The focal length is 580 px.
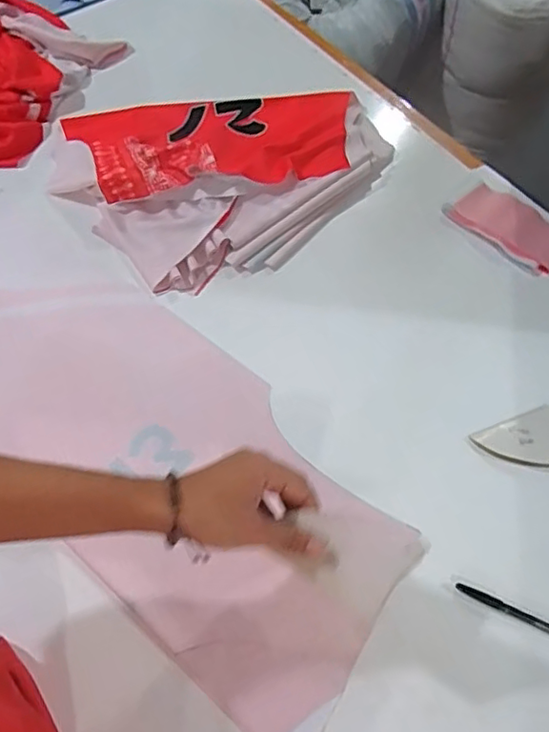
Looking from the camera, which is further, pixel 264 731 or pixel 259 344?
pixel 259 344

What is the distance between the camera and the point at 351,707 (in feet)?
1.648

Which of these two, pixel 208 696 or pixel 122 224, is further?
pixel 122 224

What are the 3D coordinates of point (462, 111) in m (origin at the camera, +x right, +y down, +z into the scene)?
(0.427, -0.583, 1.378)

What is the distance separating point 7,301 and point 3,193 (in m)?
0.186

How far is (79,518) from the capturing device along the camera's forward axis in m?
0.408

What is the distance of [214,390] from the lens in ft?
2.114

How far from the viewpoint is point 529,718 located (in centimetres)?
49.7

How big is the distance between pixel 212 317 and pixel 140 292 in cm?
9.3

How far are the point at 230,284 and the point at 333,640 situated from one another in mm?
404

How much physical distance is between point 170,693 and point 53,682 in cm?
10.8

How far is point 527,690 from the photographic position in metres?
0.506

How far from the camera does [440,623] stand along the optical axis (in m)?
0.533

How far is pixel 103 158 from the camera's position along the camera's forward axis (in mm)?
740

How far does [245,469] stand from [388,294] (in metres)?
0.337

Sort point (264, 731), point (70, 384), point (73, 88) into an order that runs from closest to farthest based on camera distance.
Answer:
point (264, 731) → point (70, 384) → point (73, 88)

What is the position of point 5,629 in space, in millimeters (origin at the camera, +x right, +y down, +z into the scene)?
(-252, 246, 515)

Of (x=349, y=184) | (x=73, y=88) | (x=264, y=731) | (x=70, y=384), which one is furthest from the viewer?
(x=73, y=88)

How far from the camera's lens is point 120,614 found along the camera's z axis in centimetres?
52.7

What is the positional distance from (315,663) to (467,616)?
0.474 ft

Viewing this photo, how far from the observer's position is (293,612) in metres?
0.525

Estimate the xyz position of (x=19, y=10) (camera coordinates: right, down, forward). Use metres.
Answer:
(-0.405, -0.563, 0.892)
